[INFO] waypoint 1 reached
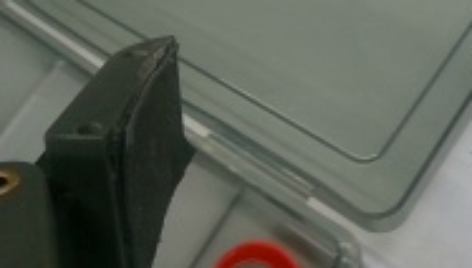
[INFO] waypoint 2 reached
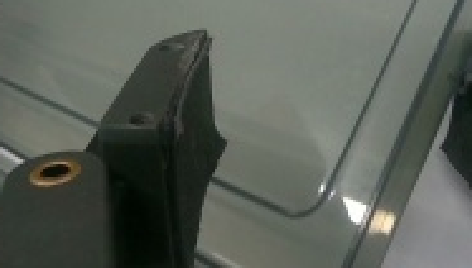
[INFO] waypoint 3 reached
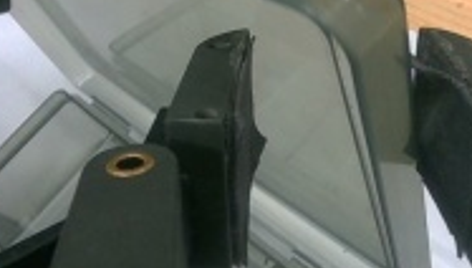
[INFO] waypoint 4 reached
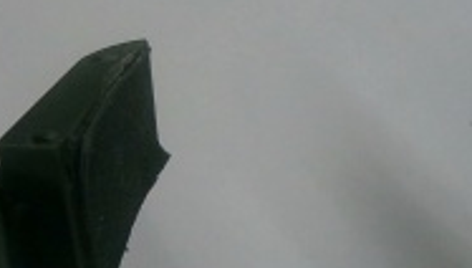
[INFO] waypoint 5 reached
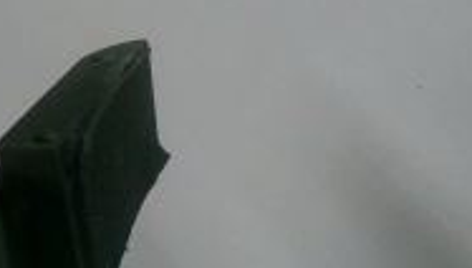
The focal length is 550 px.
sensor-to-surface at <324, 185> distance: 16 centimetres.
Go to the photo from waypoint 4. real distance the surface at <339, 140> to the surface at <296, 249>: 3 centimetres.
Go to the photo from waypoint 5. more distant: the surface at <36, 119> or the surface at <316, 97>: The surface at <316, 97>.
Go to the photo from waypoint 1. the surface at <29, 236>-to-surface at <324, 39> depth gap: 11 centimetres.
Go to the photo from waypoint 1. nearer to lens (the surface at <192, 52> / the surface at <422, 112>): The surface at <422, 112>.
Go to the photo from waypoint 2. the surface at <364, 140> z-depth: 10 centimetres.
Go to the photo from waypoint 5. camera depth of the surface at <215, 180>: 17 centimetres.
